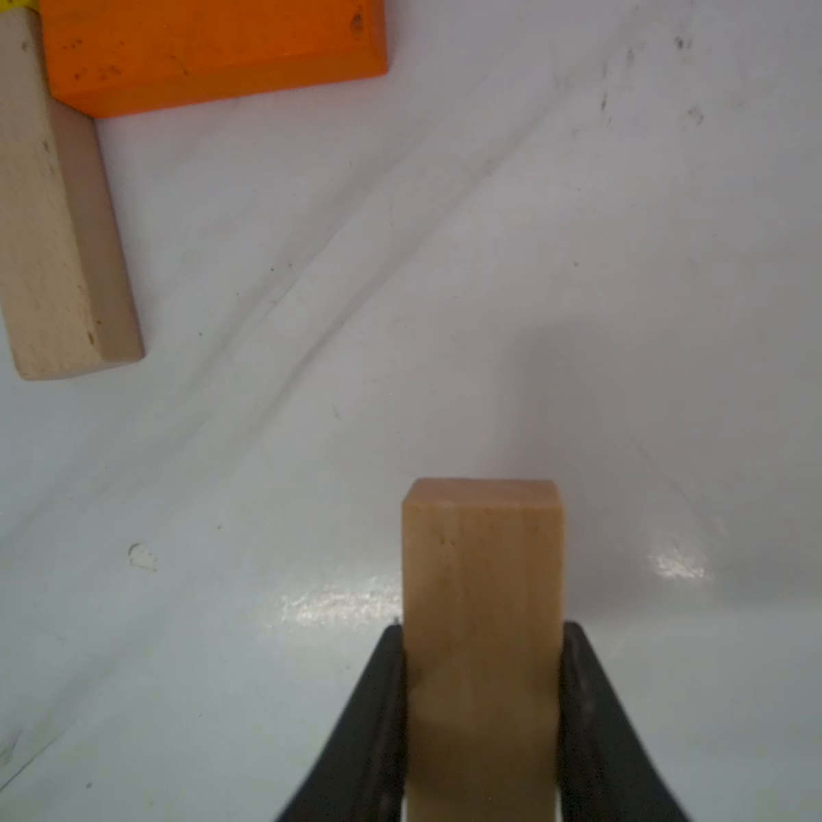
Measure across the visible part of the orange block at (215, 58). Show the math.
Actual size: about 9.1 cm
Edge pixels: (46, 58), (386, 58)
Size in pixels = 386 - 46 = 340 px
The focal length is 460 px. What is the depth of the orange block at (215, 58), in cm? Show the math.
Depth = focal length * actual size / size in pixels = 460 * 9.1 / 340 = 12.3 cm
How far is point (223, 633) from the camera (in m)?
0.143
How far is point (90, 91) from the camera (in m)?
0.120
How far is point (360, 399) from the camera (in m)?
0.132
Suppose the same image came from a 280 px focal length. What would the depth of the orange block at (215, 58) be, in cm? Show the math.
Depth = focal length * actual size / size in pixels = 280 * 9.1 / 340 = 7.5 cm
